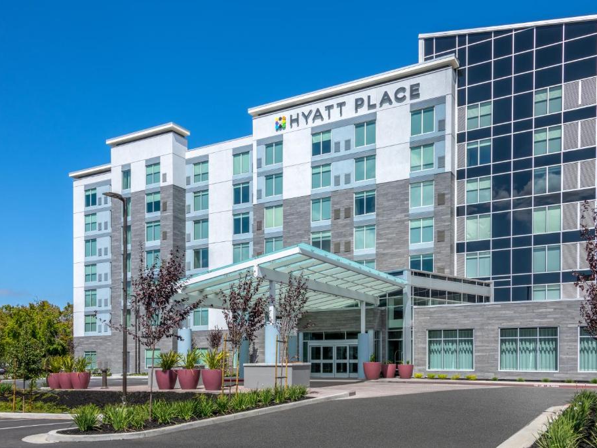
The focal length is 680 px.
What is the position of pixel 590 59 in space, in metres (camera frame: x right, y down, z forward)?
(18.89, -10.66, 43.54)

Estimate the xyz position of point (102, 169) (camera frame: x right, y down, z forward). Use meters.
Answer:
(-19.26, -5.35, 67.02)

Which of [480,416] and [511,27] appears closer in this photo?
[480,416]

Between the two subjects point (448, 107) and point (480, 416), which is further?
point (448, 107)

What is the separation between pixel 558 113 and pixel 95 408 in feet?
120

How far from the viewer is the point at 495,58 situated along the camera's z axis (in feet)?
155

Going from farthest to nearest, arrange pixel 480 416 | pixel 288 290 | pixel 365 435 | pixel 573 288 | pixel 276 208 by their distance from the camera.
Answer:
1. pixel 276 208
2. pixel 573 288
3. pixel 288 290
4. pixel 480 416
5. pixel 365 435

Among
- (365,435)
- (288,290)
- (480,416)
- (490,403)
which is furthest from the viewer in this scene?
(288,290)

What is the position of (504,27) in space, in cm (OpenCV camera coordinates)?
(1439, -1371, 4697)

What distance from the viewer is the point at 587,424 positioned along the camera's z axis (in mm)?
14333

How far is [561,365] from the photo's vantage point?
115 ft

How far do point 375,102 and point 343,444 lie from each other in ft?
127

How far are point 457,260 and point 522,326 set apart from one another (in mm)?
10519

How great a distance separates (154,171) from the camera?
61.9 metres

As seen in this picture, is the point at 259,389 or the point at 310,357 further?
the point at 310,357

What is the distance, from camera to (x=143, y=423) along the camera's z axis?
16.7 m

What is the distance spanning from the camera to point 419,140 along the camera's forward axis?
1882 inches

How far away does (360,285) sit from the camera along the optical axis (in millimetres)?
37658

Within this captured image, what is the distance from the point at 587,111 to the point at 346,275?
20900 mm

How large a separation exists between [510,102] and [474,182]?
5.93 m

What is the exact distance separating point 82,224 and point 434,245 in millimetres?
37209

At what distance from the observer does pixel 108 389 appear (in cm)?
2961

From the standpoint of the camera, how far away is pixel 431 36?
165 ft
